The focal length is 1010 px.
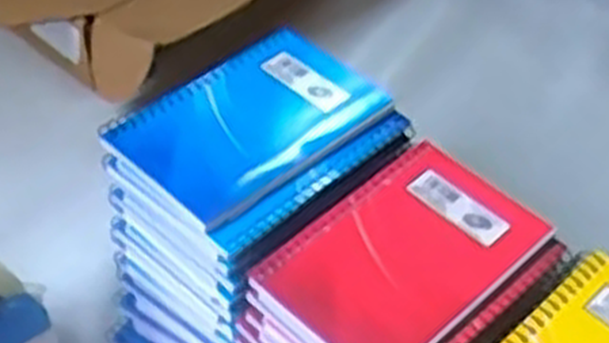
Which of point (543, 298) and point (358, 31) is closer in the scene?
point (543, 298)

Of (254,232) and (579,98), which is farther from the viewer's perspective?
(579,98)

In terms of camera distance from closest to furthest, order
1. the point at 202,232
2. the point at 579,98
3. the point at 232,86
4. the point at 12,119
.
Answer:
the point at 202,232
the point at 232,86
the point at 12,119
the point at 579,98

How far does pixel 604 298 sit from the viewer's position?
1.554ft

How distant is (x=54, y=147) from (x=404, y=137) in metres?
0.238

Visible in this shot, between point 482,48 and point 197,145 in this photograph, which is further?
point 482,48

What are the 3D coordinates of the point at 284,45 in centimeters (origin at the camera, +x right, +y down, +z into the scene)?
(-1.2, -7.0, 56.4)

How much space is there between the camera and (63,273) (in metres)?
0.589

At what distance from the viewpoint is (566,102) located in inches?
28.77

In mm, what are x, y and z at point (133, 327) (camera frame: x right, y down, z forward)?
(-95, 87, 551)

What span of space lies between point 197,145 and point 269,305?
90 mm

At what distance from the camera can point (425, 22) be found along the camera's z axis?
0.776 metres

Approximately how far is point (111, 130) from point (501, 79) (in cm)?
33.3

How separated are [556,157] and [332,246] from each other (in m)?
0.280

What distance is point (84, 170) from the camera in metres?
0.626

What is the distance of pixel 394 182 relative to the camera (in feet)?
1.680

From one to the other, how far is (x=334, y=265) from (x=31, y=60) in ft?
1.040

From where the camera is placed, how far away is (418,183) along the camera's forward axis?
0.511 metres

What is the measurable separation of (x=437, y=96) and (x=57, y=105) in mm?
263

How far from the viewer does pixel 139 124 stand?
1.657ft

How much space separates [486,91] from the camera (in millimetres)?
725

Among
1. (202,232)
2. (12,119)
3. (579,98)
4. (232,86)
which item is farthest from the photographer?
(579,98)

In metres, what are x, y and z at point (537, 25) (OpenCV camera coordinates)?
(0.171, -0.108, 0.768)
